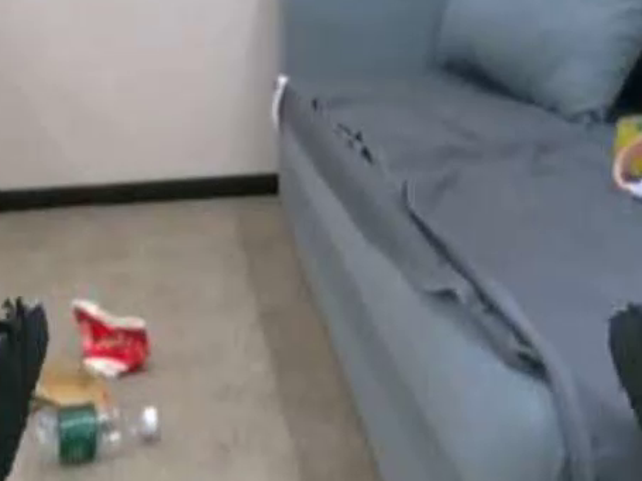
does the camera sit more than 2600 millimeters from the point at (230, 271)
(Y/N)
=> N
Need depth of the point at (357, 405) from the camera. Measure in millimeters.
=> Seen from the camera, the point at (357, 405) lies at a depth of 1061 millimeters.
Need depth of the point at (202, 430) from the camera. Measure in millimeters.
=> Relative to the camera, the point at (202, 430) sits at a depth of 1048 millimeters.
What is the depth separation between the point at (347, 384) and the point at (240, 144), the farther of the two, in millimeters?
=> In this image, the point at (240, 144) is behind the point at (347, 384) by roughly 827 millimeters.
